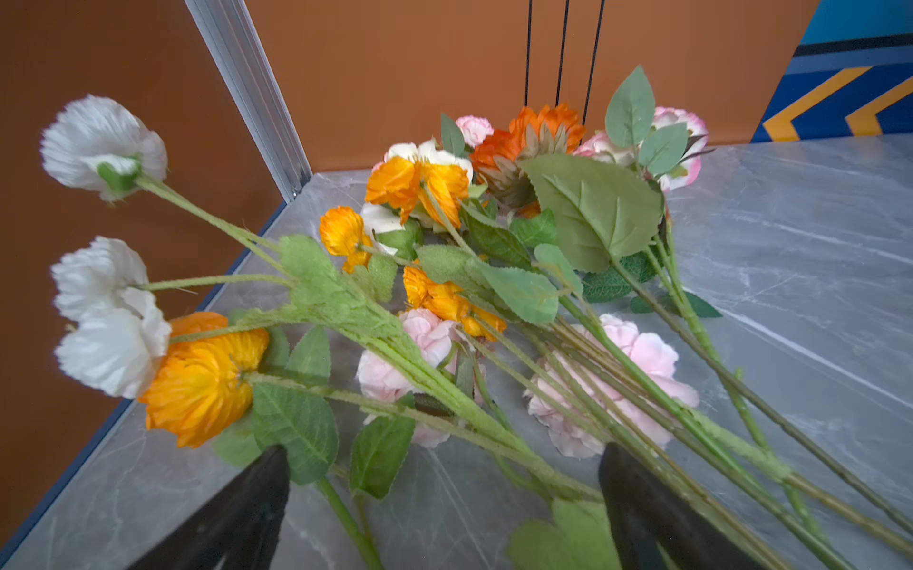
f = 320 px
To come at the stem at 344,515 from its side facing the gripper, should you approach it from its left or right, in the camera's view?
=> right
If a waterline drawn on the image rose steadily from its bottom edge, which of the pink bloom at 477,129 or the stem at 344,515 would it reach last?
=> the pink bloom
If the pink bloom at 477,129 and the stem at 344,515 swapped places, would the pink bloom at 477,129 look smaller to the camera afterward?
=> no
